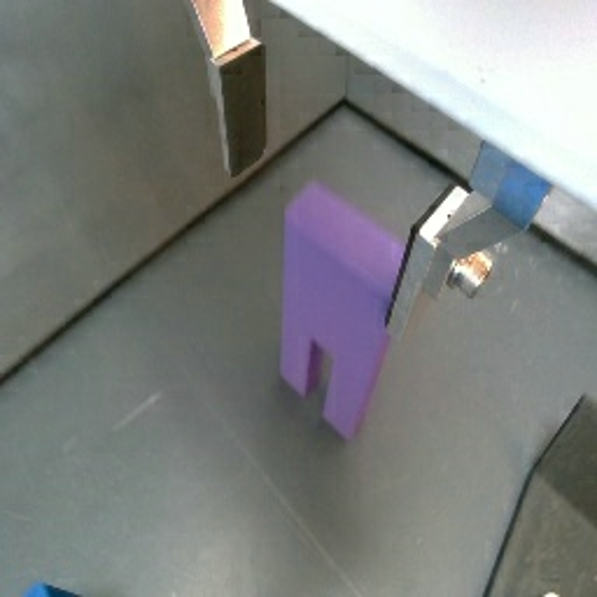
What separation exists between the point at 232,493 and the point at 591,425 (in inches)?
7.37

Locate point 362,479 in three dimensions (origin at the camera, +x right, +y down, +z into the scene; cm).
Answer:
(3.9, 7.3, 20.0)

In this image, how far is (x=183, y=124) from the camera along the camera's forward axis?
269 millimetres

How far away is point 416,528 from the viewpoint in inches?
7.45

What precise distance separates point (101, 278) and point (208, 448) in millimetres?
115

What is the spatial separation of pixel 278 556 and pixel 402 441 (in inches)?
3.30

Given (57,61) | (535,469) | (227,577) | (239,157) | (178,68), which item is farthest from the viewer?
(178,68)

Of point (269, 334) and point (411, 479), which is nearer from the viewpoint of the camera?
point (411, 479)

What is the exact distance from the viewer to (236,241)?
278 mm

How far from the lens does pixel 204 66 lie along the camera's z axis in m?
0.276

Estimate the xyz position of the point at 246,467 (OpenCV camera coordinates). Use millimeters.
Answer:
(-25, 69, 201)

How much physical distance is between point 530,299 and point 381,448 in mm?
148

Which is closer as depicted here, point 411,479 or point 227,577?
point 227,577

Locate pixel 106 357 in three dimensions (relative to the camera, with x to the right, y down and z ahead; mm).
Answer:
(-117, 27, 228)

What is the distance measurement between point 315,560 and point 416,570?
0.164ft

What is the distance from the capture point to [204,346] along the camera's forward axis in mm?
235

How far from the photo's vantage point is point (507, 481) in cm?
20.2

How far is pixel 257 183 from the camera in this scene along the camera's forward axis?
0.310 m

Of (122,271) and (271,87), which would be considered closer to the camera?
(122,271)

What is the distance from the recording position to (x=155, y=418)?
21.2 cm

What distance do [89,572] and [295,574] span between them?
0.099 meters

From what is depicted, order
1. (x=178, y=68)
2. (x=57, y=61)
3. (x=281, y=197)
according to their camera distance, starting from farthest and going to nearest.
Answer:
(x=281, y=197) → (x=178, y=68) → (x=57, y=61)

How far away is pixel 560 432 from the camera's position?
19.2 centimetres
